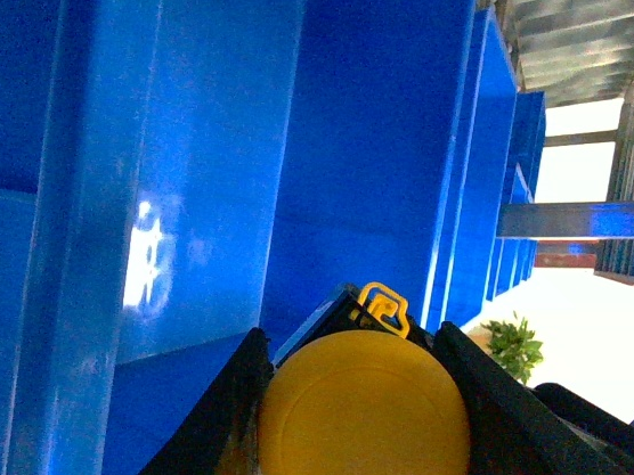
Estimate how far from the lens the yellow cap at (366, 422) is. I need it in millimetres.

75 mm

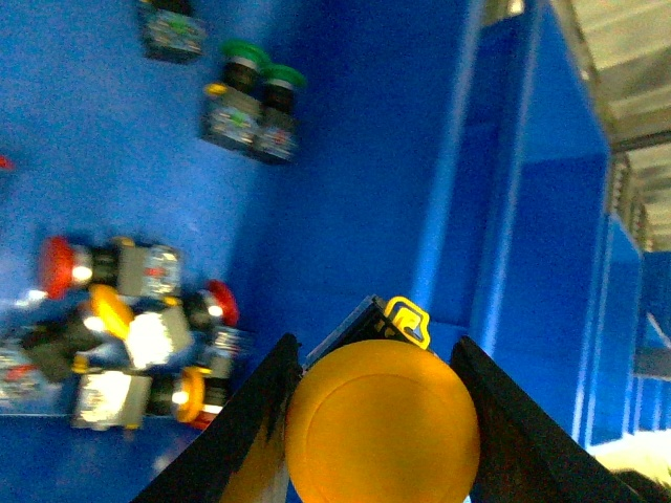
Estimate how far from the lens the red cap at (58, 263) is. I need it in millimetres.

237 mm

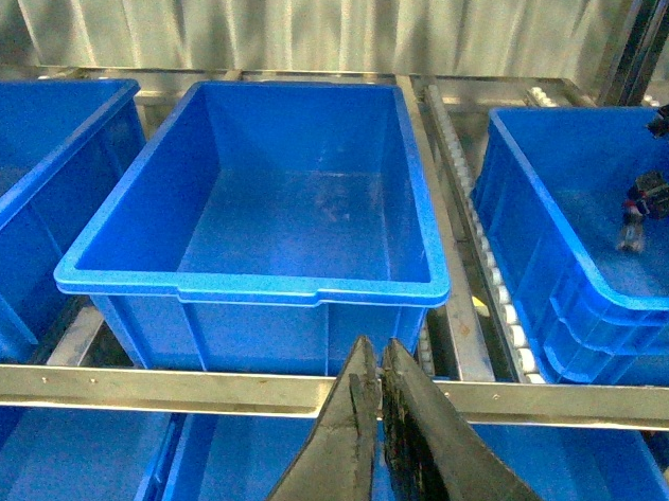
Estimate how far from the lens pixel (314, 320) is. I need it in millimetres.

400 mm

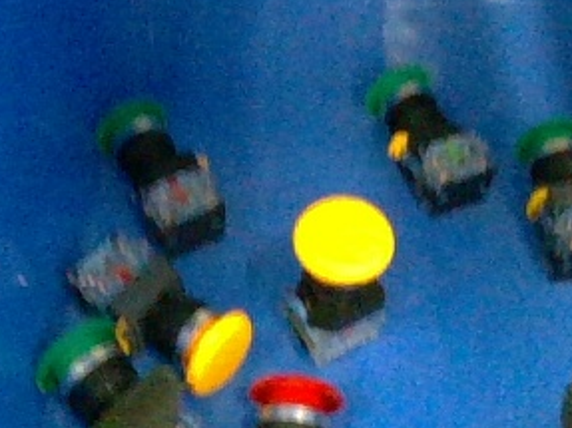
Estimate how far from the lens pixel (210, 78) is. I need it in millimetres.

461 mm

